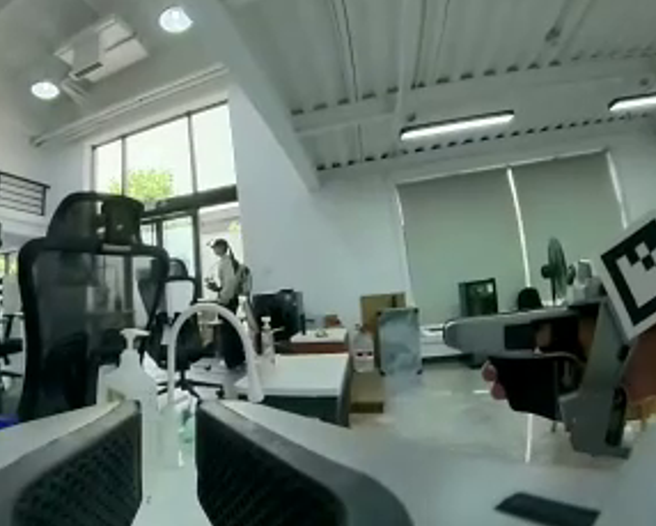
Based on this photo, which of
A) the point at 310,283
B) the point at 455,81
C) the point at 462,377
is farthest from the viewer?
the point at 310,283

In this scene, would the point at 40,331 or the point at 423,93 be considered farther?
the point at 423,93

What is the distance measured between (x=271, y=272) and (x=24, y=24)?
6207 mm

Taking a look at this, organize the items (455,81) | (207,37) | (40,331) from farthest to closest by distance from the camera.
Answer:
1. (455,81)
2. (207,37)
3. (40,331)

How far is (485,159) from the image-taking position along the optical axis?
5453 millimetres

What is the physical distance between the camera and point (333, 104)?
347.0 centimetres

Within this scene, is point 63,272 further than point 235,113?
No

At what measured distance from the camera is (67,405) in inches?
31.36

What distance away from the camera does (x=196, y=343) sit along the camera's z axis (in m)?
2.554

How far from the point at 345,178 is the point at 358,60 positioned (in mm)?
2736

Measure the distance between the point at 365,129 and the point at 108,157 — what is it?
5.357 meters

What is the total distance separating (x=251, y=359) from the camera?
629mm

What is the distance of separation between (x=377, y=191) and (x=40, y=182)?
6.546m

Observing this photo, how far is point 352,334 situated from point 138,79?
18.663 feet

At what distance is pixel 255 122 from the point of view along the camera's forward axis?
558.1 centimetres

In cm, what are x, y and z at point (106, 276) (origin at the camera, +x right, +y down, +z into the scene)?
(-62.3, 5.0, 85.8)

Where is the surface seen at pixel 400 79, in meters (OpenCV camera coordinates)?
(0.683, -1.479, 2.844)

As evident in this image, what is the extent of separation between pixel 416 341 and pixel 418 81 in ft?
10.131

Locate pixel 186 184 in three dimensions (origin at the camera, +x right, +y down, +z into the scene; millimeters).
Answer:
(-2516, -1461, 5940)

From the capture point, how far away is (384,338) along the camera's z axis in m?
4.861

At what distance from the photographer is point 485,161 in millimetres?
5451

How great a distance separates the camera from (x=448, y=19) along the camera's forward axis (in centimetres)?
243.8
